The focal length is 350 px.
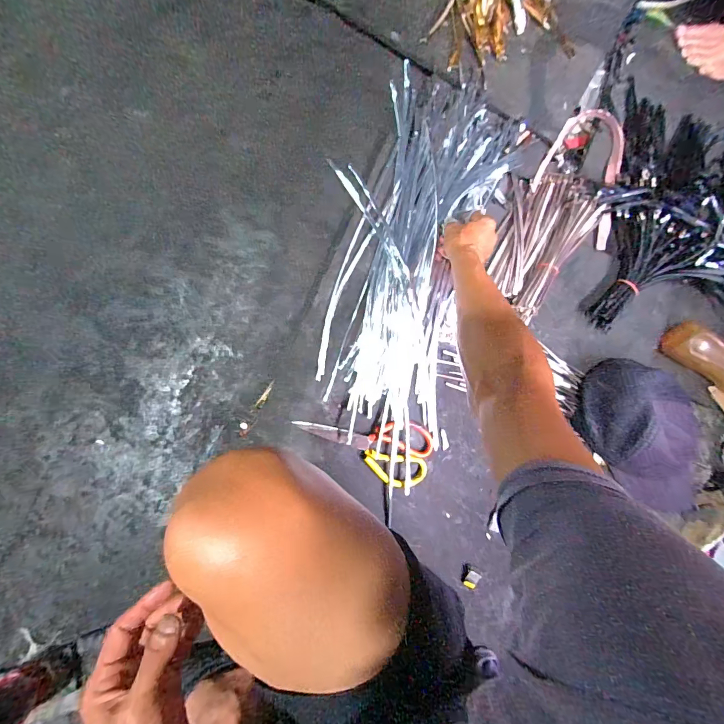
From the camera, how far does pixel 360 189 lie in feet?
1.91

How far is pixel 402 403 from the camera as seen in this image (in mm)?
603

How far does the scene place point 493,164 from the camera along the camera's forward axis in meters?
0.62

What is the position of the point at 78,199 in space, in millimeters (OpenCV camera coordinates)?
(-424, -242, 529)

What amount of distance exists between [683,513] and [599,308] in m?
0.37

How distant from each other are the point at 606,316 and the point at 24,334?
0.93 m

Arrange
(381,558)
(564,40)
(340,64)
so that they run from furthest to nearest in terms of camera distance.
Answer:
(564,40), (340,64), (381,558)

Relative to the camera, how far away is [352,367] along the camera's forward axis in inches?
23.49

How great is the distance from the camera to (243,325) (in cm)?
57.8

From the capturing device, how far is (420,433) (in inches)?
24.26

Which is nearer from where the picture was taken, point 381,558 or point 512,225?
point 381,558

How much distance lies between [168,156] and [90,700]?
2.133ft

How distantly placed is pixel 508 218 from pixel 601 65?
36.5 centimetres

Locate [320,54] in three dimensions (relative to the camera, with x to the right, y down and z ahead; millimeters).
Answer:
(-67, -500, 577)

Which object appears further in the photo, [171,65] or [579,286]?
[579,286]

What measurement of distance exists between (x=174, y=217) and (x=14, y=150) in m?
0.23

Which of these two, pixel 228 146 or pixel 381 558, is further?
pixel 228 146

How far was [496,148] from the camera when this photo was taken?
62.1cm

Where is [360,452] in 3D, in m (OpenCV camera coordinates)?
(-0.002, 0.153, 0.602)

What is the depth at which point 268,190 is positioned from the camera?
1.886 feet

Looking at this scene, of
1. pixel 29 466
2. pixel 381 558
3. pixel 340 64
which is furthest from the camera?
pixel 340 64

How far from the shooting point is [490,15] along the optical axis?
0.62m

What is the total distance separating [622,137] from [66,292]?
97.7 cm
